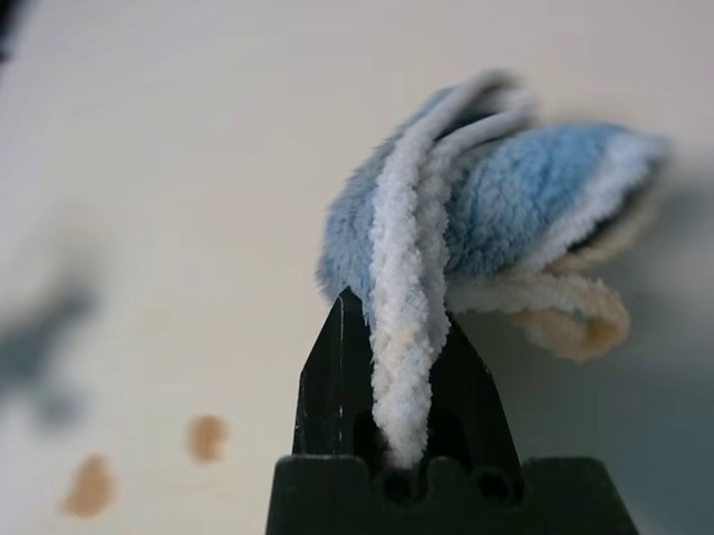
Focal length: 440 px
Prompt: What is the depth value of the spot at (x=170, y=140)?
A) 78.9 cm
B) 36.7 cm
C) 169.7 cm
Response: B

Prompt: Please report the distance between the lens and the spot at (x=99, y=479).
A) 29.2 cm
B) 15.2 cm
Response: A

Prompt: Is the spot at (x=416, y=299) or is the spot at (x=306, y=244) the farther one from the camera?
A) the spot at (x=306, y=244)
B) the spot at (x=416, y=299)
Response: A

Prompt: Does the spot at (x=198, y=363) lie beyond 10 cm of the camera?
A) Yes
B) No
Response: A

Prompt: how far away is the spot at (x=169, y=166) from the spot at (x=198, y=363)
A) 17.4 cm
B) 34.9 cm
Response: A

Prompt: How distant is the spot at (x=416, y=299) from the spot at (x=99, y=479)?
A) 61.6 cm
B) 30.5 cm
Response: B

